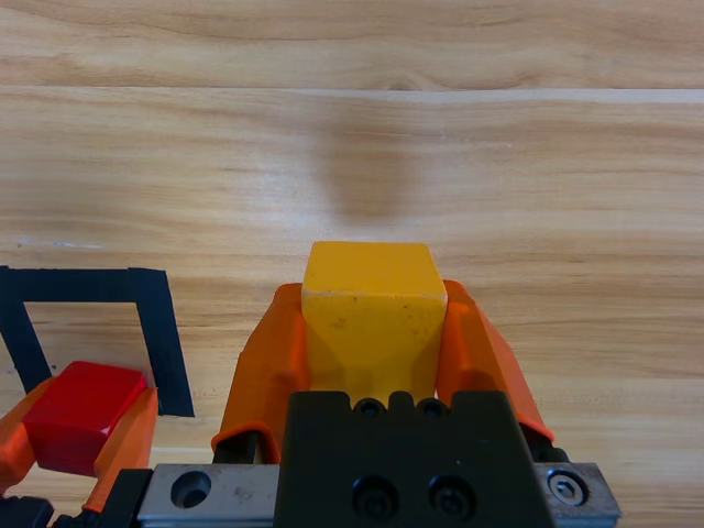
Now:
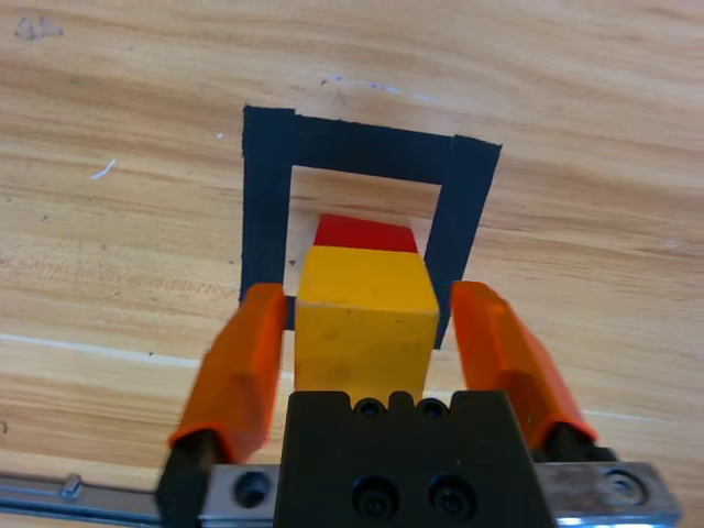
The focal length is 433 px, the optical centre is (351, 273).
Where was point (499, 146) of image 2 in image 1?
[164, 271]
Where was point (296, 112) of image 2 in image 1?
[9, 267]
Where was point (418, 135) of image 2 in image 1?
[102, 271]
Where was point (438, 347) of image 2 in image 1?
[192, 415]
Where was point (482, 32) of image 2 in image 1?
[112, 199]
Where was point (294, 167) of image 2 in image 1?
[24, 303]
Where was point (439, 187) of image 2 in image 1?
[134, 304]
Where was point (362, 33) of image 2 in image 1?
[31, 212]
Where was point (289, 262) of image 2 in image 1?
[52, 367]
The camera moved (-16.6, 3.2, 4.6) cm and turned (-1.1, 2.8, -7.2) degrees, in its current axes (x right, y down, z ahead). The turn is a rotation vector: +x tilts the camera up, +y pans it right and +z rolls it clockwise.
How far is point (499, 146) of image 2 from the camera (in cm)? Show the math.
Same point in image 1: (164, 271)
Lens distortion: small
Without the rotation = (164, 271) rotated by (1.1, -2.8, 7.2) degrees = (141, 237)
Disparity in x = 141 - 499 = -358 px
Pixels from centre = 141 - 351 = -210 px
Depth = (focal length · move right - pixels from centre · move ahead) / disparity = (433 · (-16.6) - (-210) · 4.6) / (-358) = (-7187.8 - (-966)) / (-358) = -6221.8 / (-358) = 17.4 cm
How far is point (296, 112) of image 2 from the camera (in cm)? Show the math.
Same point in image 1: (9, 267)
Lens distortion: small
Without the rotation = (9, 267) rotated by (1.1, -2.8, 7.2) degrees = (-23, 212)
Disparity in x = -23 - 296 = -319 px
Pixels from centre = -23 - 351 = -374 px
Depth = (focal length · move right - pixels from centre · move ahead) / disparity = (433 · (-16.6) - (-374) · 4.6) / (-319) = (-7187.8 - (-1720.4)) / (-319) = -5467.4 / (-319) = 17.1 cm
